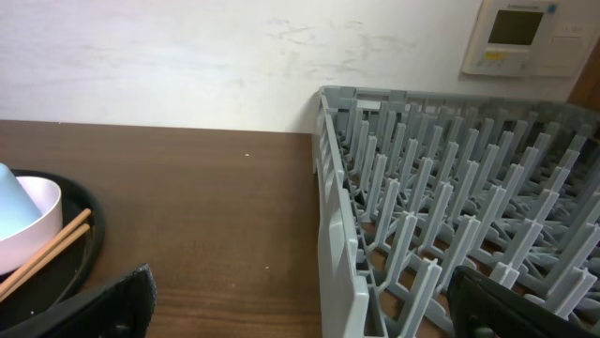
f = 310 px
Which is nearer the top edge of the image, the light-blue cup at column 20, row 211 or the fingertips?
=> the light-blue cup at column 20, row 211
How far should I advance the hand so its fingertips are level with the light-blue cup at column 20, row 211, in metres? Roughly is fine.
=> 0.17 m
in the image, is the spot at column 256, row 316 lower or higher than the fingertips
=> lower
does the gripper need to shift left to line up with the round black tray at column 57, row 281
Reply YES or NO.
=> YES
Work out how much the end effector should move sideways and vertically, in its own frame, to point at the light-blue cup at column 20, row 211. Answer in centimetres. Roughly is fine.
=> 27 cm left, 9 cm down
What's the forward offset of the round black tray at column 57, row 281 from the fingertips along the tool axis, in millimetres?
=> 139 mm
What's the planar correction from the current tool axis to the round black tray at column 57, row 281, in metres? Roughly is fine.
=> 0.23 m left, 0.14 m down
